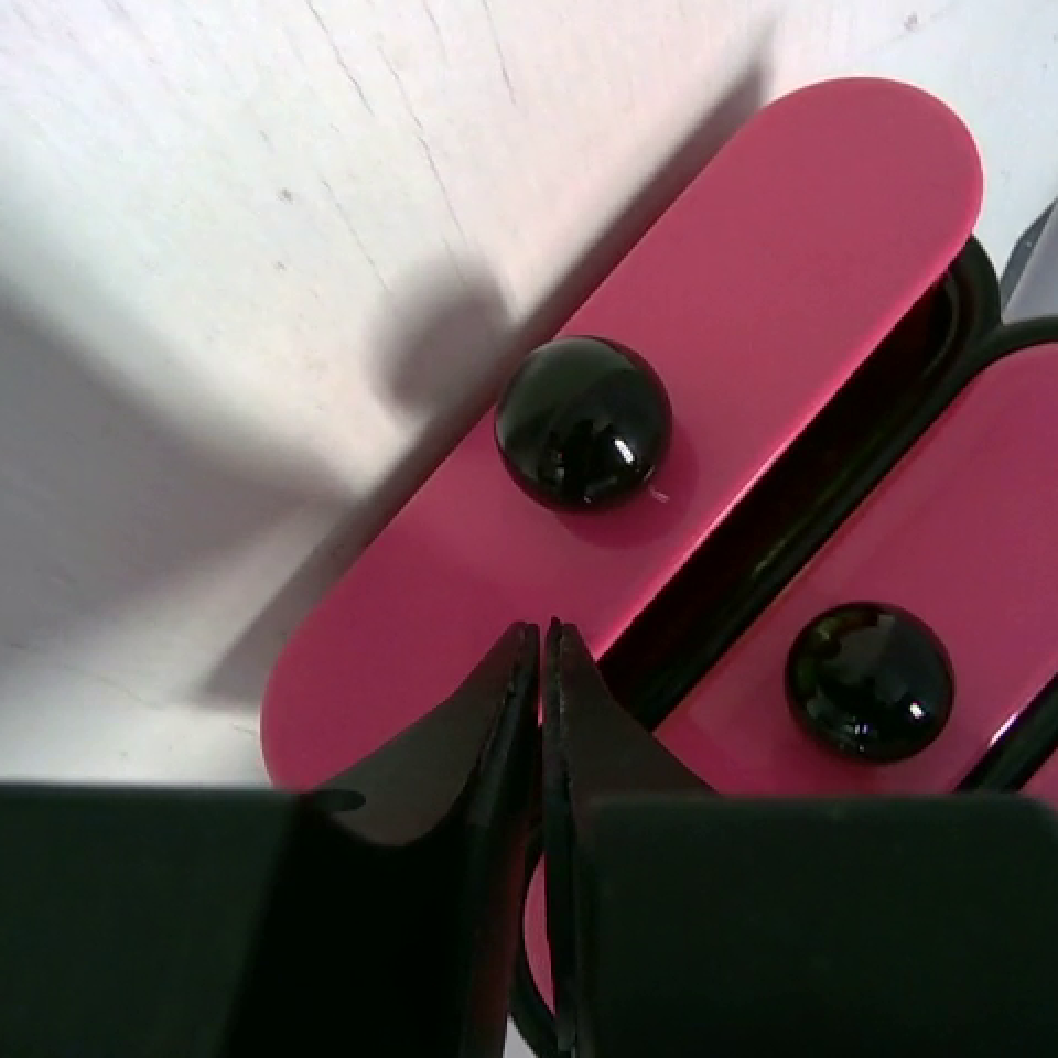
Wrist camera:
Q: check: width of the round black knob at (585, 406) < 0.06 metres?
A: yep
Q: How far is the round black knob at (585, 406) from where the picture was taken in m? Leave out the unit.
A: 0.143
